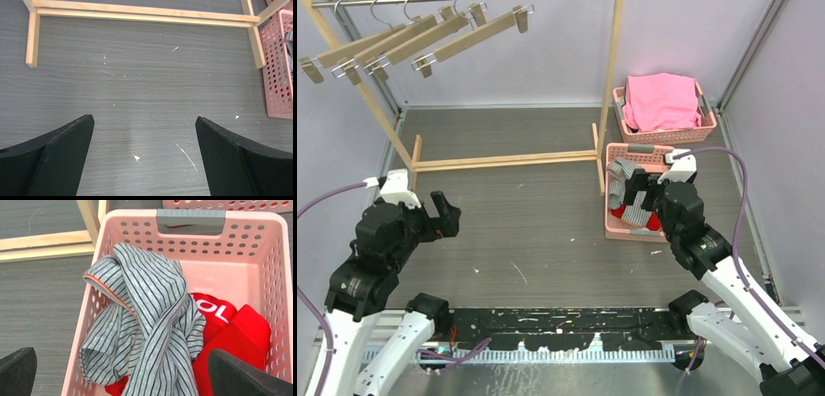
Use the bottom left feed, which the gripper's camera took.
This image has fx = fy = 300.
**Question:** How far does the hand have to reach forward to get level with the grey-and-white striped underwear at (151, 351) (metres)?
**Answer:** Moving straight along its axis, the tool tip reaches the level of the grey-and-white striped underwear at (151, 351) after 0.064 metres.

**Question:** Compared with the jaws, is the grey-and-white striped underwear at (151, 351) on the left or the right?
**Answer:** In the photo, the grey-and-white striped underwear at (151, 351) is found to the right of the gripper.

